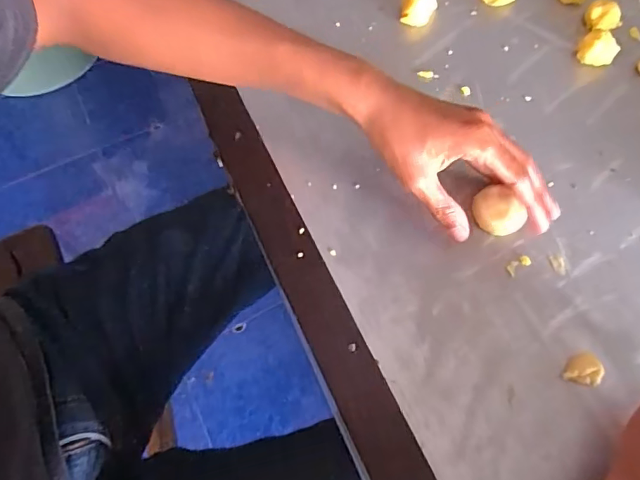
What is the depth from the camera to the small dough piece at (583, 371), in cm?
32.2
